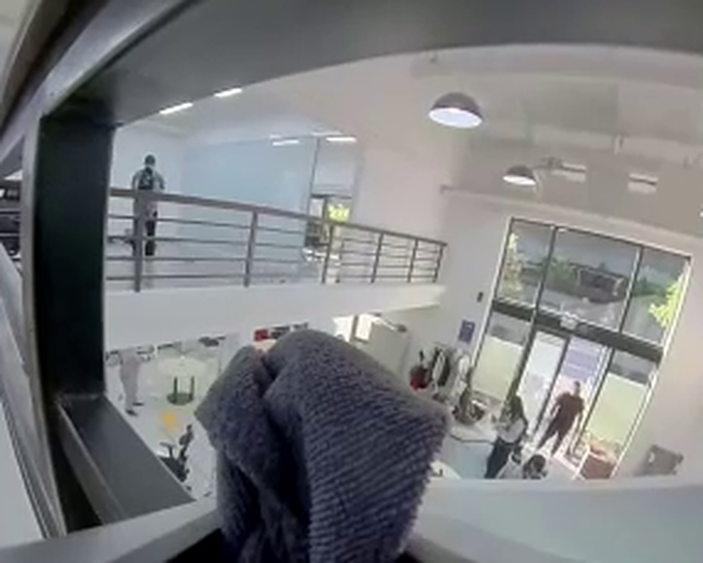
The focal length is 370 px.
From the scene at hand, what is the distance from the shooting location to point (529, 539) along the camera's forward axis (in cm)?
125.6

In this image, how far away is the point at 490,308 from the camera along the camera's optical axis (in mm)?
7475

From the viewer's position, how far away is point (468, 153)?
23.622ft

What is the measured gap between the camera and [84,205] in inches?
6.07

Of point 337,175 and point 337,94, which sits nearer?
point 337,94

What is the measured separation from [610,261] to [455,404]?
4.022 metres

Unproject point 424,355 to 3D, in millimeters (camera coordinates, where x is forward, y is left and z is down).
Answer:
(8035, -1601, 1582)

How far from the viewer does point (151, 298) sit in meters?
2.876

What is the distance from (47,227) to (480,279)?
7.814m

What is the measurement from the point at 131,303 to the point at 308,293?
2.153 meters

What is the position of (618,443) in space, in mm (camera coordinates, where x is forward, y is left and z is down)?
(5994, -5128, 2863)

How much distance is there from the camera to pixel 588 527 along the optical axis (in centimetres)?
113.5

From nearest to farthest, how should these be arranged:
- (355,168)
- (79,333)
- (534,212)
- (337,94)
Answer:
(79,333) < (337,94) < (355,168) < (534,212)

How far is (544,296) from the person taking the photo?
6932 millimetres

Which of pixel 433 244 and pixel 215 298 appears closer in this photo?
pixel 215 298

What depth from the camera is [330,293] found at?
4806mm

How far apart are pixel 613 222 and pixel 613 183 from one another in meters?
0.669

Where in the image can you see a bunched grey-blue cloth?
[313, 448]
